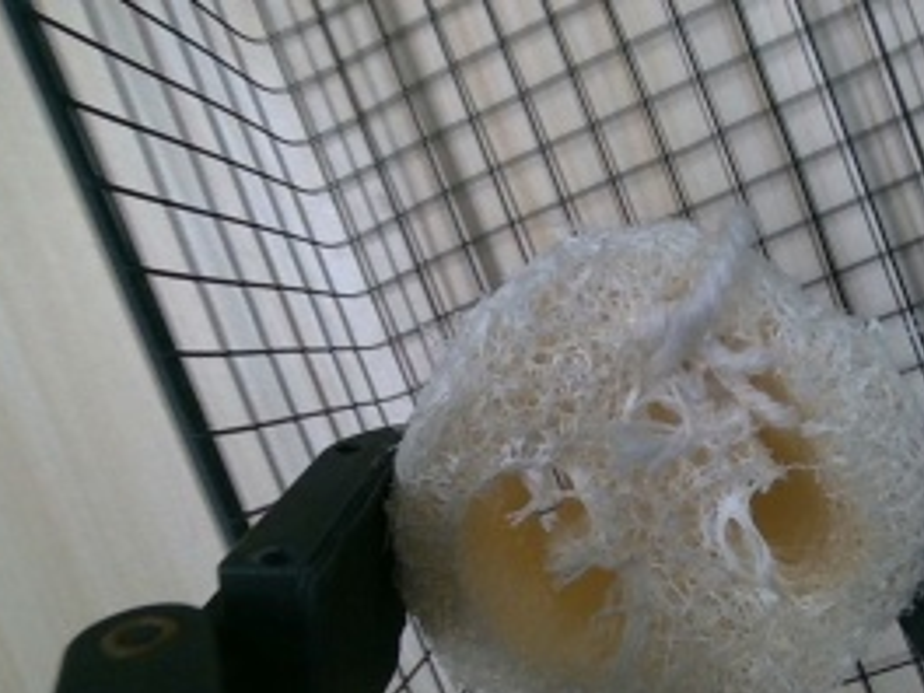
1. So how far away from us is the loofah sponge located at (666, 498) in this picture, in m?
The loofah sponge located at (666, 498) appears at a camera distance of 0.069m.
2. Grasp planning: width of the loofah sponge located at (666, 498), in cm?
Measured across, the loofah sponge located at (666, 498) comes to 4.9cm.
